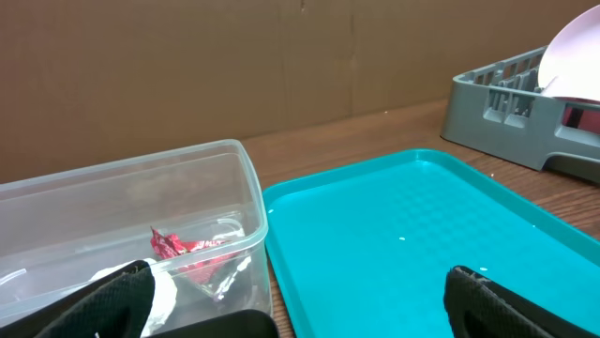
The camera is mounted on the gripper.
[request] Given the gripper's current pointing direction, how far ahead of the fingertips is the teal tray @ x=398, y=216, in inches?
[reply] 9.4 in.
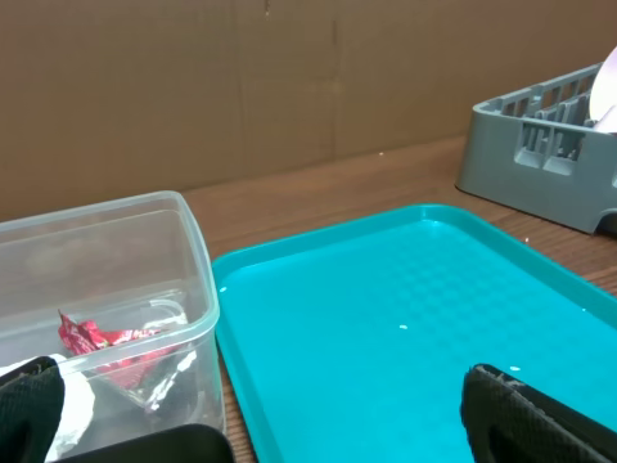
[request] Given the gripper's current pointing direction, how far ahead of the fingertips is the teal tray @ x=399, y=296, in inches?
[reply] 9.4 in.
